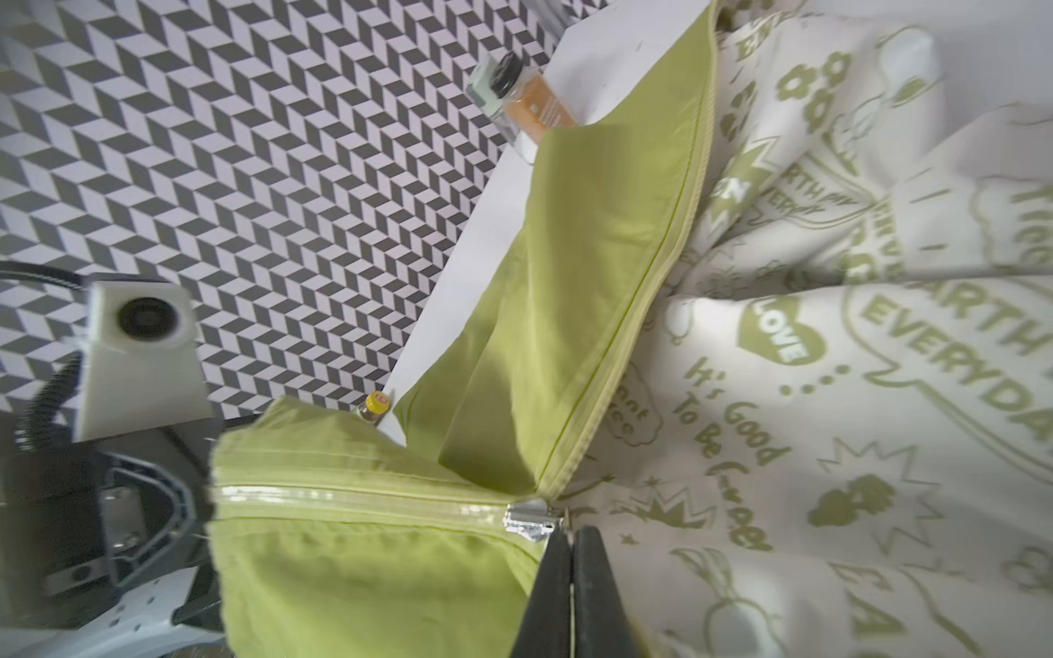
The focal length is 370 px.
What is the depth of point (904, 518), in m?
0.116
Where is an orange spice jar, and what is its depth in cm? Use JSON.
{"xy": [532, 103], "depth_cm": 40.0}
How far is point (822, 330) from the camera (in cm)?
12.4
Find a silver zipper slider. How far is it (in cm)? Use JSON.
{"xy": [524, 522], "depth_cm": 11.7}
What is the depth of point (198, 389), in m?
0.212
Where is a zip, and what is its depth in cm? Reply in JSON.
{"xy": [385, 505], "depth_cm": 13.1}
